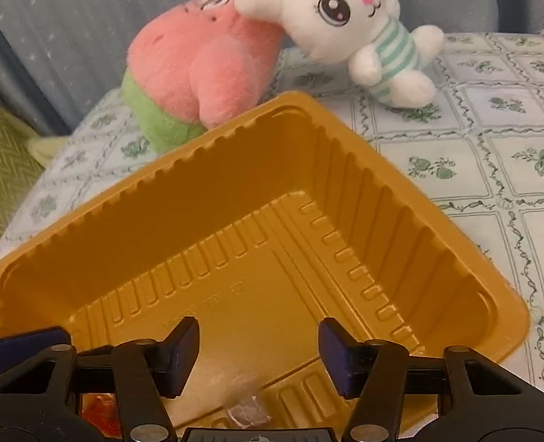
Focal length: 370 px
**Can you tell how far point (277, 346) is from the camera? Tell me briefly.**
21.1 centimetres or so.

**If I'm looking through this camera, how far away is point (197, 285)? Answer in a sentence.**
I'd say 25.3 centimetres.

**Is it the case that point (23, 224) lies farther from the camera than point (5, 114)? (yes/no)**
No.

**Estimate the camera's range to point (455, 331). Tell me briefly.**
16.1 centimetres.

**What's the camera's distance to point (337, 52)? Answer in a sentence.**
It's 29.1 centimetres away.

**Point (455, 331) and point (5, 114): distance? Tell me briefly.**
Around 129.4 centimetres, point to point.

